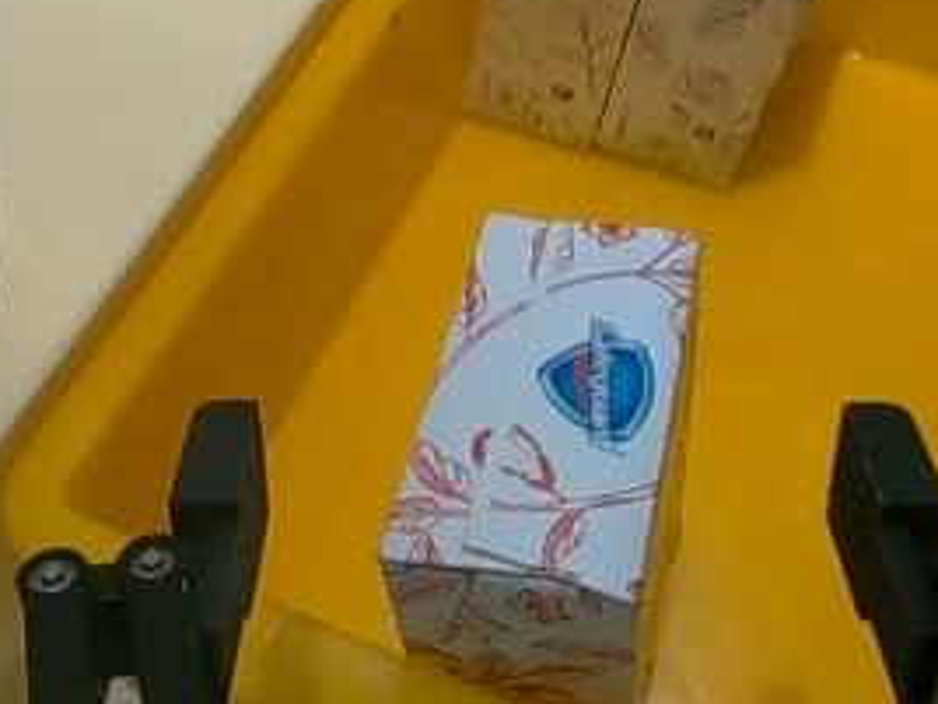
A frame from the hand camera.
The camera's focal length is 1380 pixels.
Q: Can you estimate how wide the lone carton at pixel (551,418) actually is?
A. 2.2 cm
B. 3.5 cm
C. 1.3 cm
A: B.
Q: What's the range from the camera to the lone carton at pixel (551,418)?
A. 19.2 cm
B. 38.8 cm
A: A.
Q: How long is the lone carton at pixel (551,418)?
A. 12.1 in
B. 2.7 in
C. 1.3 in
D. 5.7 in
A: B.
